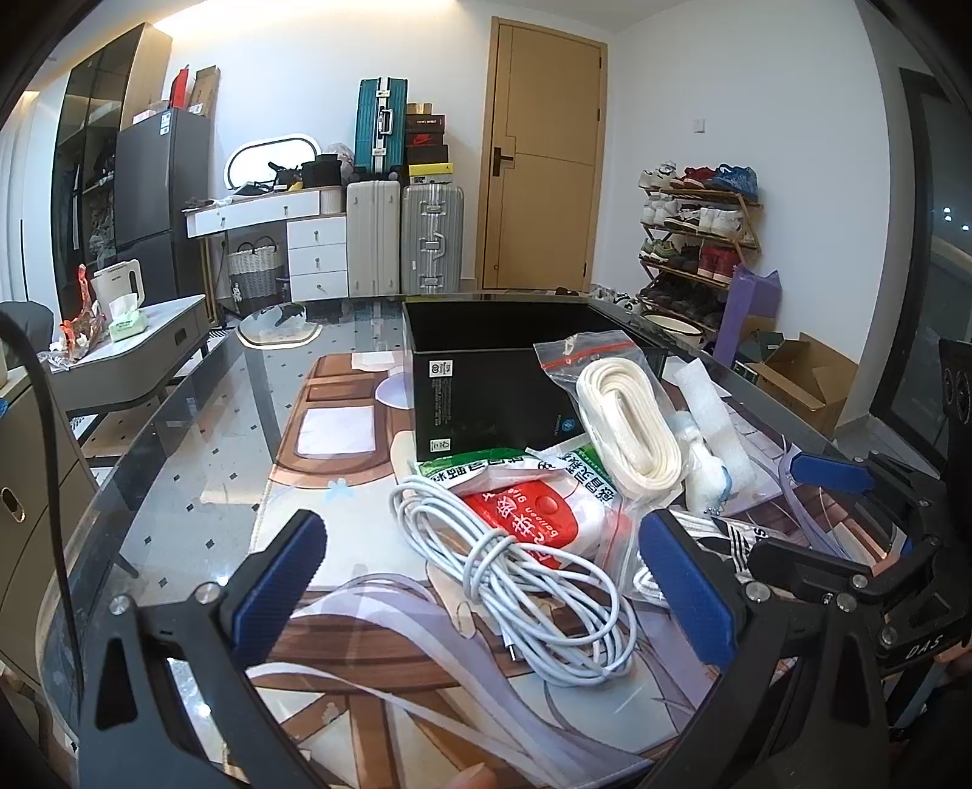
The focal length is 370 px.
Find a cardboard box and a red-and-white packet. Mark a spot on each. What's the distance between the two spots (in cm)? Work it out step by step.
Cardboard box: at (802, 377), depth ≈ 105.9 cm
Red-and-white packet: at (535, 522), depth ≈ 16.3 cm
Difference in the image plane ≈ 122.5 cm
Depth difference = 105.9 - 16.3 = 89.6 cm
Straight-line distance = sqrt(difference in the image plane^2 + depth difference^2) = sqrt(122.5^2 + 89.6^2) = 151.8 cm
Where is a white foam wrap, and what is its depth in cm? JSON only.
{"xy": [711, 413], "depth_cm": 20.8}
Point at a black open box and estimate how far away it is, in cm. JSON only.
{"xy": [492, 389], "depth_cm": 21.9}
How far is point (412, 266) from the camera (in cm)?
195.8
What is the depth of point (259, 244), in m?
1.801
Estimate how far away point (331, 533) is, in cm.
17.4
